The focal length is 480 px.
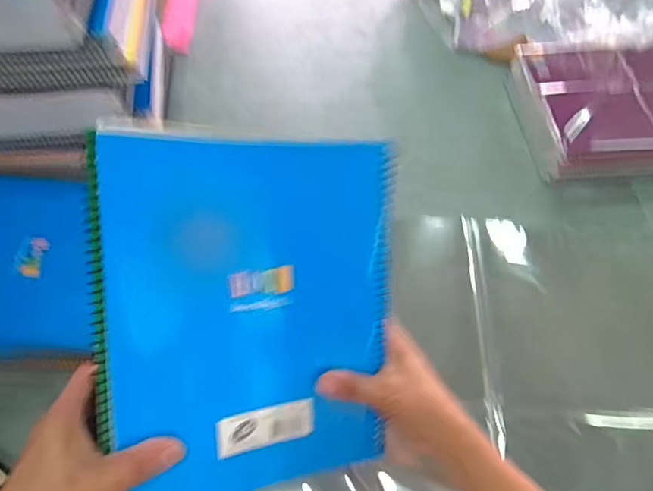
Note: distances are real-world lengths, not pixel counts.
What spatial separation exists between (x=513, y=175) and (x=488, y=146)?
57mm

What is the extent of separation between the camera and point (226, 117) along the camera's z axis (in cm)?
69.7

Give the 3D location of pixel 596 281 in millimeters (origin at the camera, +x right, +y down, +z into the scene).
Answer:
(340, 45, 607)

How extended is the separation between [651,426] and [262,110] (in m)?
0.617

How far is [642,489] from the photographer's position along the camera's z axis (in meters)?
0.475

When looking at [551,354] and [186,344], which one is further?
[551,354]

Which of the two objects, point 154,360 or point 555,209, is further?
point 555,209

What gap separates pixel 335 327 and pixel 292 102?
18.01 inches

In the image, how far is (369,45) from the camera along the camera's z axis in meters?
0.802

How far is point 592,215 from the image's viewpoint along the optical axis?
648 millimetres

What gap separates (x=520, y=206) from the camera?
64.3 centimetres

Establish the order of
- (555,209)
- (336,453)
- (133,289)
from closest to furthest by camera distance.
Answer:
1. (133,289)
2. (336,453)
3. (555,209)

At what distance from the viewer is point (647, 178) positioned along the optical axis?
2.146 feet

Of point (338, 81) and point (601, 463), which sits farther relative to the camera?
point (338, 81)

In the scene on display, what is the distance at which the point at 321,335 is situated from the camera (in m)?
0.355

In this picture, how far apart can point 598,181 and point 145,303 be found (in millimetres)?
615

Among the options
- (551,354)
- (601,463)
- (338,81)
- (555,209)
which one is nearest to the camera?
(601,463)

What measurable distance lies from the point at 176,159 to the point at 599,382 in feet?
1.702

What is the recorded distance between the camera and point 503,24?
0.803 metres

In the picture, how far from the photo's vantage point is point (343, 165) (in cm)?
35.1

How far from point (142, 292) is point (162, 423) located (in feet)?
0.286

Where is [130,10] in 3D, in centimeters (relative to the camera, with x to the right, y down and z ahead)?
(-20.8, -24.9, 50.0)

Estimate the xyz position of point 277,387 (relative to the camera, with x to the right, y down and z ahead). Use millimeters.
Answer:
(-36, 104, 346)
